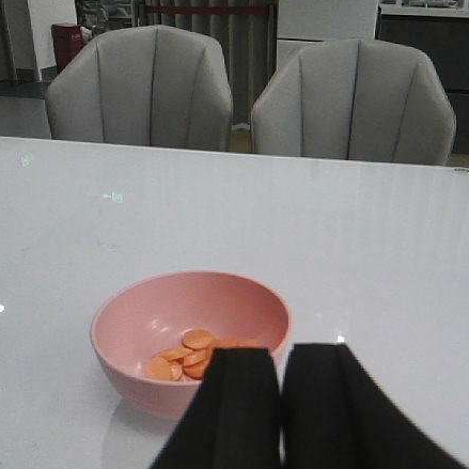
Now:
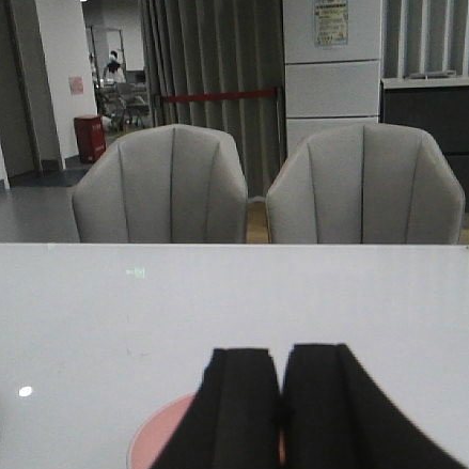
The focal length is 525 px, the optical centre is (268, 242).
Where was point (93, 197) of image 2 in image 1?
[68, 98]
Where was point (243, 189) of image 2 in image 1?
[227, 101]
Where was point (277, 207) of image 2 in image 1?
[262, 120]
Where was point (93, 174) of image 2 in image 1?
[68, 73]
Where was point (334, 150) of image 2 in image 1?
[327, 64]
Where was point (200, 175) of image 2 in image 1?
[183, 82]
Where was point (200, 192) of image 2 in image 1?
[182, 101]
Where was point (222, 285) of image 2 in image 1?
[201, 187]
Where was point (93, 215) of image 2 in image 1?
[67, 116]
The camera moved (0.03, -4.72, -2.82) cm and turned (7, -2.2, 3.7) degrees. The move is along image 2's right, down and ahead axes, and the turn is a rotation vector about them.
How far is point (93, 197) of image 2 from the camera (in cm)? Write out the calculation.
In image 1: (68, 98)
Lens distortion: small
Without the rotation = (68, 98) rotated by (-7, 2.2, -3.7) degrees = (89, 178)
Shift in y = 178 - 197 = -19 px
Pixels from centre = 178 - 242 = -64 px
Depth = (focal length * move down - pixels from centre * move ahead) / shift = (525 * (-4.72) - (-64) * (-2.82)) / (-19) = (-2478 - 180.48) / (-19) = -2658.48 / (-19) = 139.9 cm
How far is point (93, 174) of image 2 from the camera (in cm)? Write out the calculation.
In image 1: (68, 73)
Lens distortion: small
Without the rotation = (68, 73) rotated by (-7, 2.2, -3.7) degrees = (88, 155)
Shift in y = 155 - 174 = -19 px
Pixels from centre = 155 - 242 = -87 px
Depth = (focal length * move down - pixels from centre * move ahead) / shift = (525 * (-4.72) - (-87) * (-2.82)) / (-19) = (-2478 - 245.34) / (-19) = -2723.34 / (-19) = 143.3 cm
